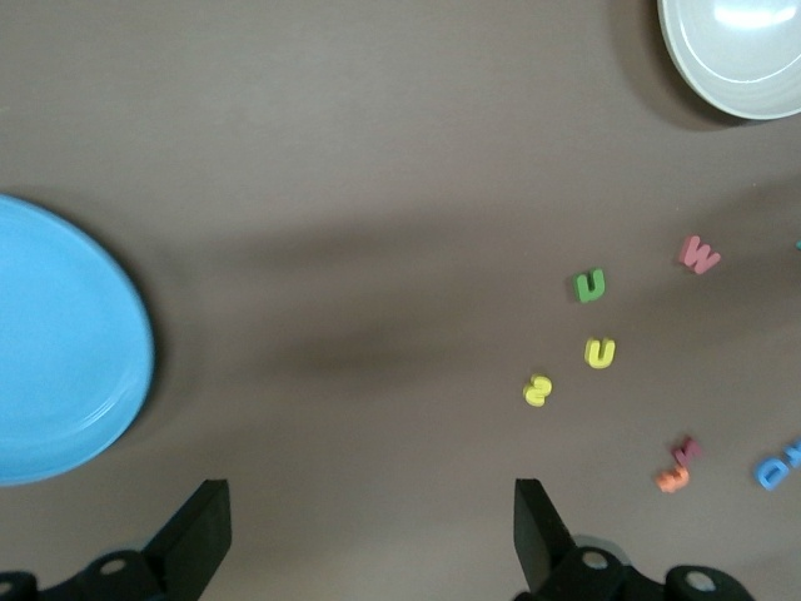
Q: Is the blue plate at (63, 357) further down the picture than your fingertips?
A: no
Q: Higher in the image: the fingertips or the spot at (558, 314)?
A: the spot at (558, 314)
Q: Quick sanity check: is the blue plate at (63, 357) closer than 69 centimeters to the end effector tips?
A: yes
